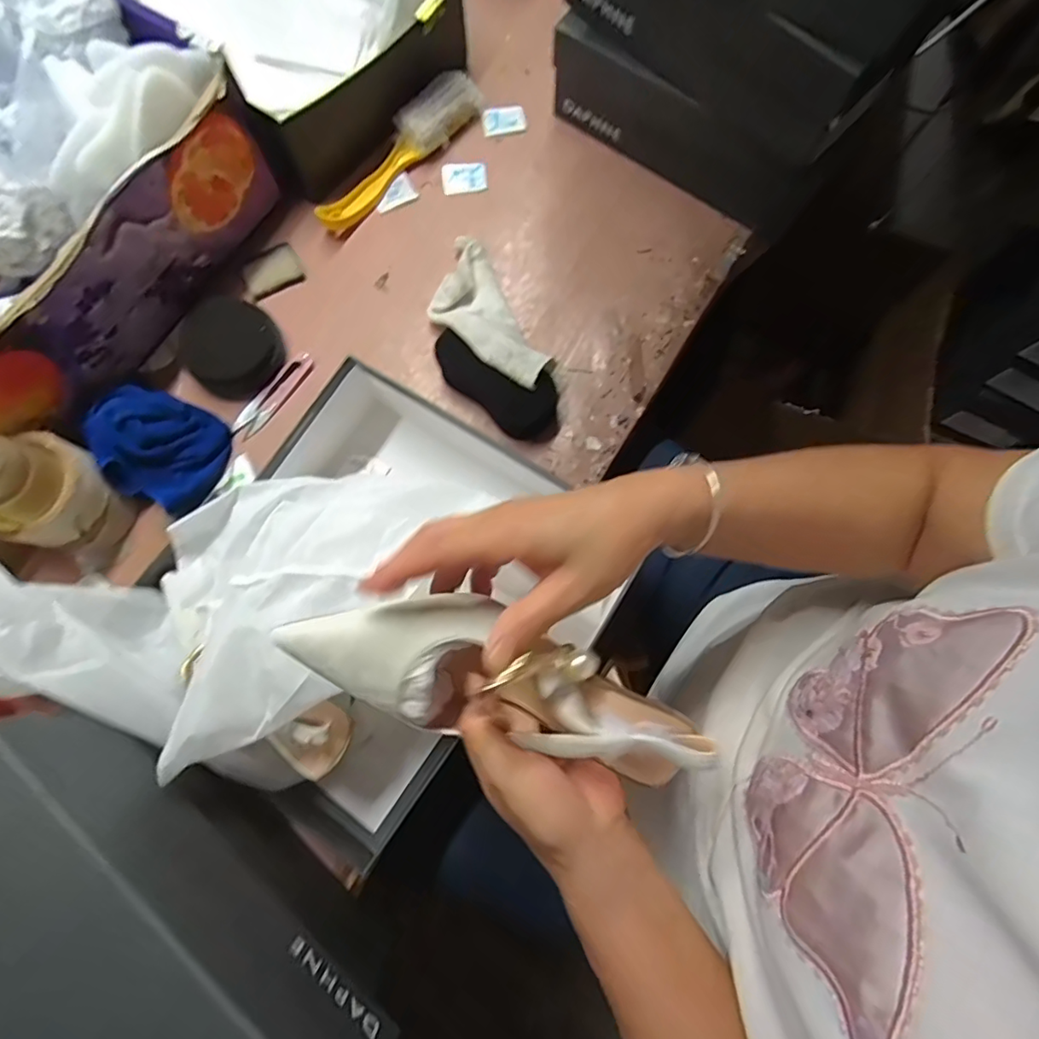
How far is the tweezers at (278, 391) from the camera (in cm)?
55.3
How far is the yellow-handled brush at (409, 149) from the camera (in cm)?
60.4
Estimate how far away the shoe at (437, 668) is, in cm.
30.4
